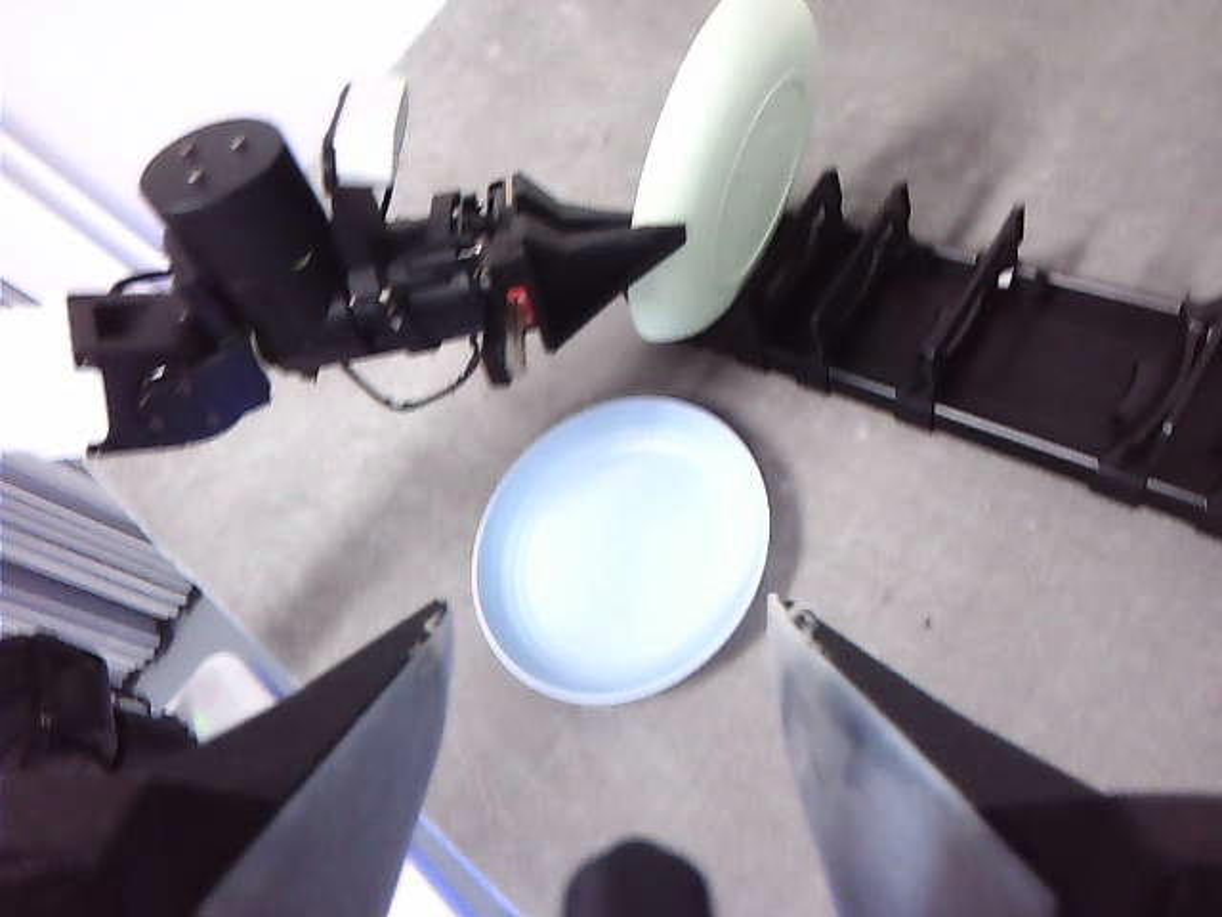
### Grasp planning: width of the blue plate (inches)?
8 inches

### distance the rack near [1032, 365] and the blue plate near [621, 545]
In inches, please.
10 inches

